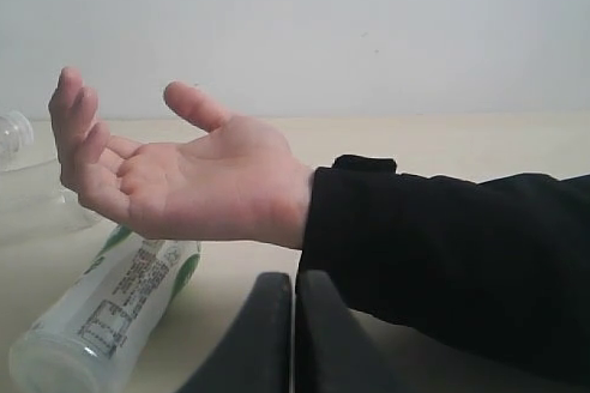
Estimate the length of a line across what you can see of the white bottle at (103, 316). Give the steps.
Actual size ≈ 5.3 cm
Edge pixels: (65, 294), (146, 342)
Size in the image = √((146 − 65)² + (342 − 294)²) = 94 px
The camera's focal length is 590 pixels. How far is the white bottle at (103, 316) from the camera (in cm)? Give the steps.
Depth = focal length × actual size / size in the image = 590 × 5.3 / 94 = 33.3 cm
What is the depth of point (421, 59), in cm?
66.2
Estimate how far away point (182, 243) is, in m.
0.393
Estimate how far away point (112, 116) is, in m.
0.704
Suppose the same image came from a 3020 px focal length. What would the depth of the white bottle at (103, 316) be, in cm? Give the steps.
Depth = focal length × actual size / size in the image = 3020 × 5.3 / 94 = 170.3 cm
